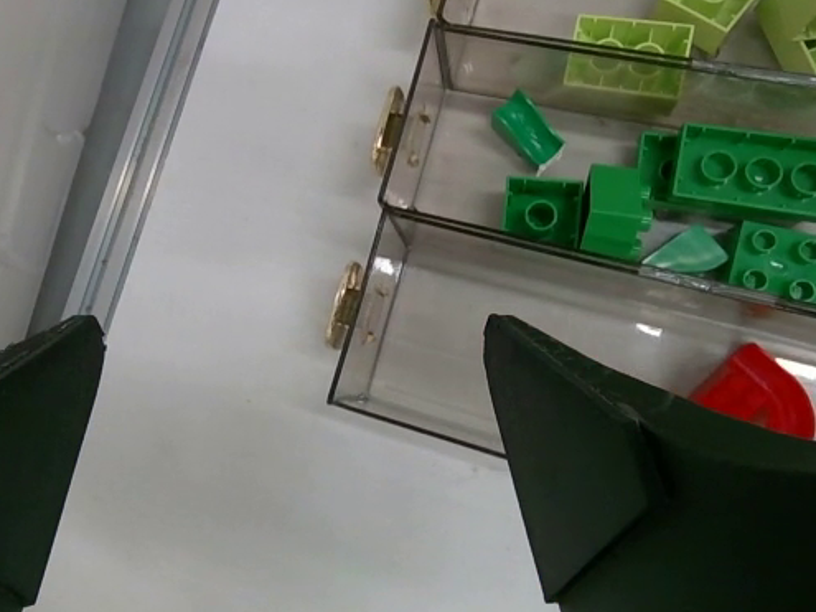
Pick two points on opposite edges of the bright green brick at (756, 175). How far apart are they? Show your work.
Physical span: about 3.4 cm
Opposite edges: (752, 217), (762, 132)
Apparent span = sqrt((762 - 752)^2 + (217 - 132)^2) = 86 px
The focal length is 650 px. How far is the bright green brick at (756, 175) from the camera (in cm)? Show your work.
Distance = focal length * physical span / apparent span = 650 * 3.4 / 86 = 25.7 cm
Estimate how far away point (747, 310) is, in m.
0.25
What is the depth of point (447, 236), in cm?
26.4
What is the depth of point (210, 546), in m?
0.31
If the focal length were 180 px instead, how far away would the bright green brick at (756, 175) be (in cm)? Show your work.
Distance = focal length * physical span / apparent span = 180 * 3.4 / 86 = 7.1 cm
